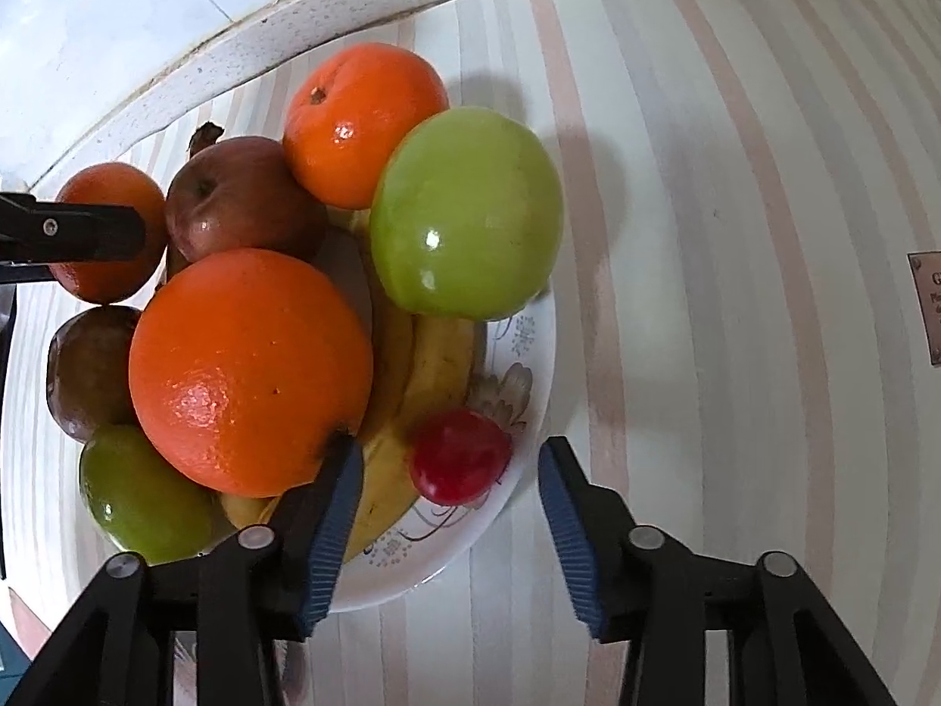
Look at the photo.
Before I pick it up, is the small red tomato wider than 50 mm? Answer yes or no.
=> no
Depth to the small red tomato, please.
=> 132 mm
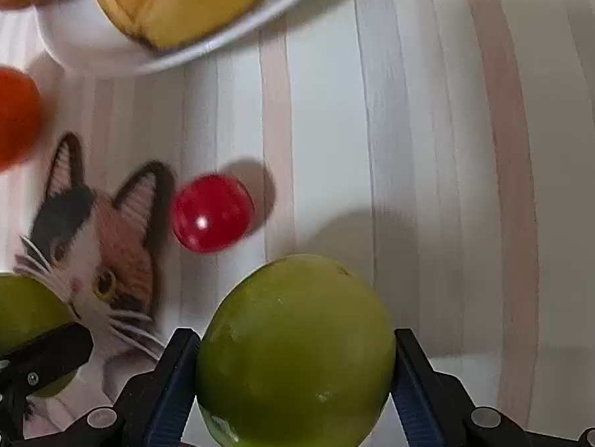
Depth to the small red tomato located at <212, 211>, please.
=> 137 mm
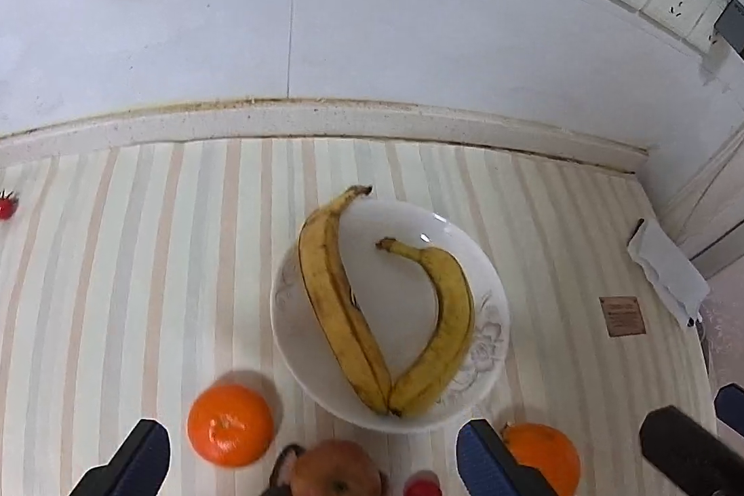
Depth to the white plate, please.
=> 373 mm
